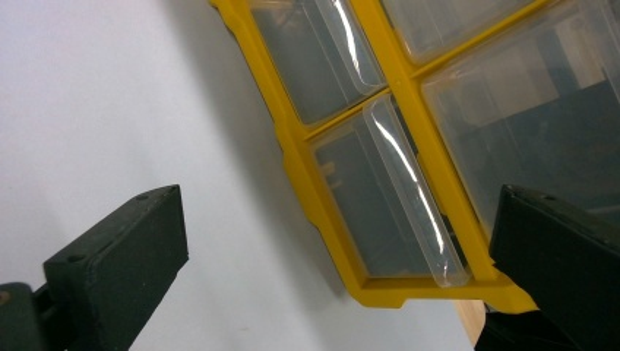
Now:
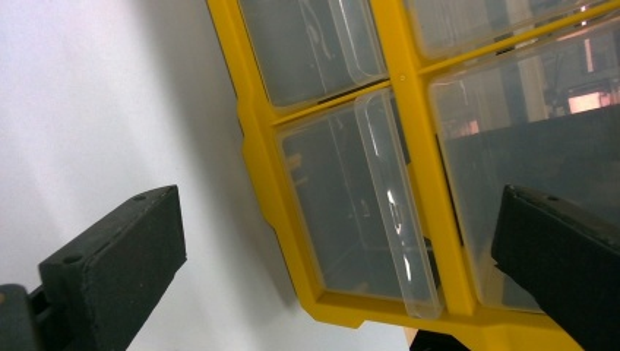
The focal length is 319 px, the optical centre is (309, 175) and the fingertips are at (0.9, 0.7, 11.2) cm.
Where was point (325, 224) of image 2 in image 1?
[360, 219]
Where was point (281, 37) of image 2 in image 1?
[302, 67]
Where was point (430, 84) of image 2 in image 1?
[422, 84]
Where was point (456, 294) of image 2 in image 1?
[480, 263]
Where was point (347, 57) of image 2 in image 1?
[352, 75]
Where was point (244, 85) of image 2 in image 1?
[278, 110]
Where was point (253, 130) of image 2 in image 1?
[290, 146]
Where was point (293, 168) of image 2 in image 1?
[327, 174]
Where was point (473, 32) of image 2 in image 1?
[451, 34]
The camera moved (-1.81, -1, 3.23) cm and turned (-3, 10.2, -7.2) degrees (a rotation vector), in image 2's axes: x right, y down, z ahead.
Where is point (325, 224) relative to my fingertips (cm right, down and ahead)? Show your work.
Match in image 1: (360, 219)
Lens distortion: small
Without the rotation = (360, 219) rotated by (3, -10.2, 7.2) degrees = (298, 204)
Disparity in x = 298 − 325 = -27 px
Pixels from centre = 298 − 309 = -11 px
Depth = (focal length × move right − pixels from centre × move ahead) / disparity = (319 × (-1.81) − (-11) × 3.23) / (-27) = (-577.39 − (-35.53)) / (-27) = -541.86 / (-27) = 20.1 cm
Right of the camera = (x − centre x) × depth / focal length = (325 − 309) × 20.1 / 319 = 1.0 cm
Down from the camera = (y − centre y) × depth / focal length = (224 − 175) × 20.1 / 319 = 3.1 cm
Offset = (right, down, depth) − fingertips = (1.0, 3.1, 20.1) − (0.9, 0.7, 11.2) = (0.1, 2.4, 8.9) cm
Between the fingers? no
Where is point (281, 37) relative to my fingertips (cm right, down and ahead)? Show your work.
Match in image 1: (302, 67)
Lens distortion: small
Without the rotation = (302, 67) rotated by (3, -10.2, 7.2) degrees = (259, 42)
Disparity in x = 259 − 281 = -22 px
Pixels from centre = 259 − 309 = -50 px
Depth = (focal length × move right − pixels from centre × move ahead) / disparity = (319 × (-1.81) − (-50) × 3.23) / (-22) = (-577.39 − (-161.5)) / (-22) = -415.89 / (-22) = 18.9 cm
Right of the camera = (x − centre x) × depth / focal length = (281 − 309) × 18.9 / 319 = -1.7 cm
Down from the camera = (y − centre y) × depth / focal length = (37 − 175) × 18.9 / 319 = -8.2 cm
Offset = (right, down, depth) − fingertips = (-1.7, -8.2, 18.9) − (0.9, 0.7, 11.2) = (-2.6, -8.9, 7.7) cm
Between the fingers? no
